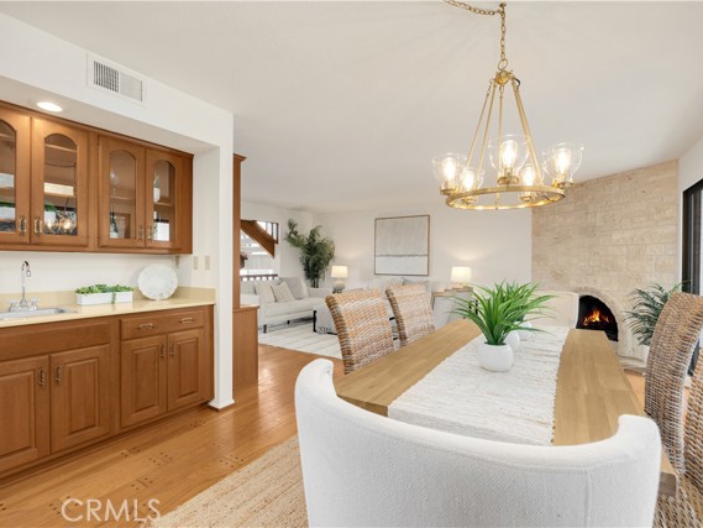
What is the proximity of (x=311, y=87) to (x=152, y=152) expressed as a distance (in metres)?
1.29

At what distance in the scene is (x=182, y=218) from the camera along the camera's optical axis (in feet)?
9.67

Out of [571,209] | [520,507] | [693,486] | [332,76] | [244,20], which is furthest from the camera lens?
[571,209]

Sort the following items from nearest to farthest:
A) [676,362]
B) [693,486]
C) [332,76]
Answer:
[693,486] → [676,362] → [332,76]

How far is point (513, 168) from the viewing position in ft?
5.86

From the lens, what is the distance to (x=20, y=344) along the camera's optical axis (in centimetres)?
186

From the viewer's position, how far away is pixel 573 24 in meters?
1.80

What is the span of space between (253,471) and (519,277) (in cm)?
549

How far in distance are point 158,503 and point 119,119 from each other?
2136mm

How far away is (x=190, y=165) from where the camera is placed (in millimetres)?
3006

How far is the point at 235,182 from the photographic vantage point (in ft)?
11.1

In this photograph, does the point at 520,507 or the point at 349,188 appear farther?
the point at 349,188

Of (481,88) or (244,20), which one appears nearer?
(244,20)

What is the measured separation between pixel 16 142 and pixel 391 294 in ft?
7.52

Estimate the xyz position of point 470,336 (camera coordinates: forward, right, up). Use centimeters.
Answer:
(217, 67, -41)

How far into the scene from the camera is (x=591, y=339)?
207 centimetres

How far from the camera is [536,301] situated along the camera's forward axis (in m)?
1.62

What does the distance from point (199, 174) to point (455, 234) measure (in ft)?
16.7

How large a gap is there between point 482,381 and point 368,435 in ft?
3.49

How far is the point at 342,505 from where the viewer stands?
54cm

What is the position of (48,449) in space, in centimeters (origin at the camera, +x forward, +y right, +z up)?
(198, -163, -100)

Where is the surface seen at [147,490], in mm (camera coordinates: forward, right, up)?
(1893, -1042, -1153)

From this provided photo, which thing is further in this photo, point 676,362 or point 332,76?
point 332,76
